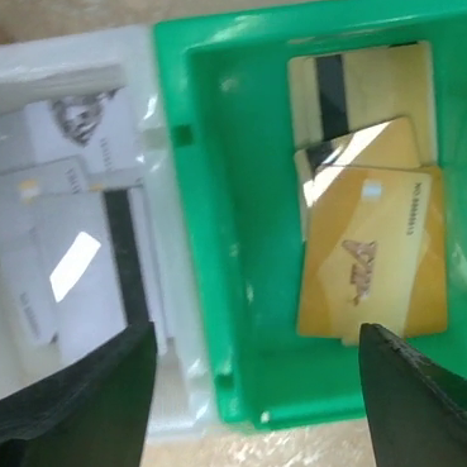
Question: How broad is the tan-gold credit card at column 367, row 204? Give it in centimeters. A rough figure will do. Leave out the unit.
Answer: 5

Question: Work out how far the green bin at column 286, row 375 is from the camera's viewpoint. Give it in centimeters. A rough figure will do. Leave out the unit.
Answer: 26

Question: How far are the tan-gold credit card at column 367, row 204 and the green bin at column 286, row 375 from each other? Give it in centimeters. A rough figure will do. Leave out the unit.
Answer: 9

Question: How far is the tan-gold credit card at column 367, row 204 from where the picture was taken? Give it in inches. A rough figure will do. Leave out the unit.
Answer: 10

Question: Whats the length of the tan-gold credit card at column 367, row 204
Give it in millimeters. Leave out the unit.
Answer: 87

